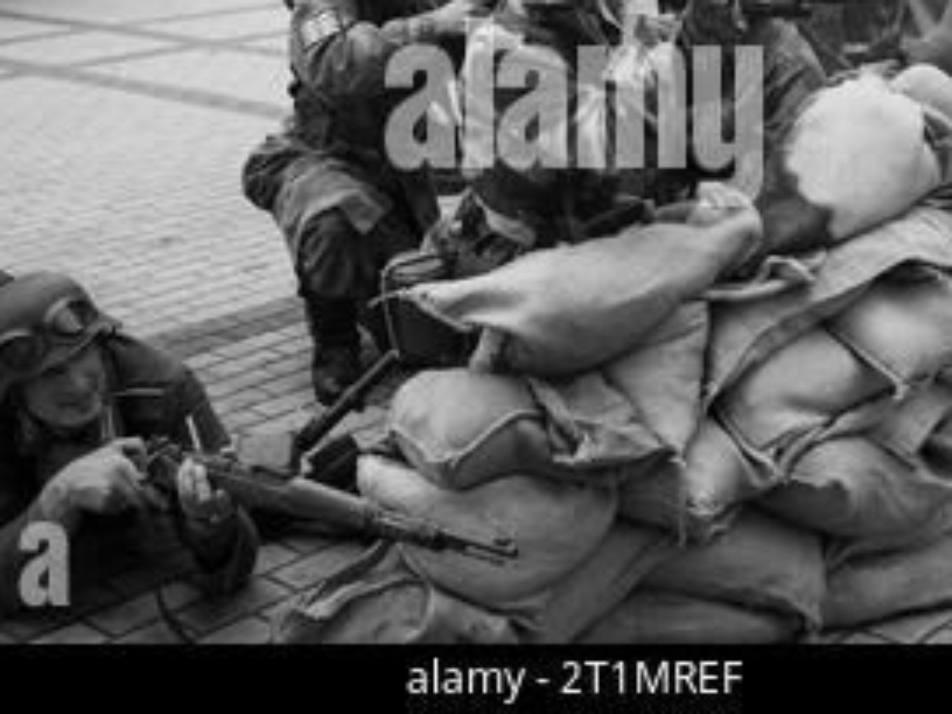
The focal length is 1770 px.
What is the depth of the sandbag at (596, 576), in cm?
329.1
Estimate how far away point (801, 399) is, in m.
3.42
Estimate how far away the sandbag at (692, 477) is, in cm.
324.4
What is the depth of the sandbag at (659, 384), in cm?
333.0
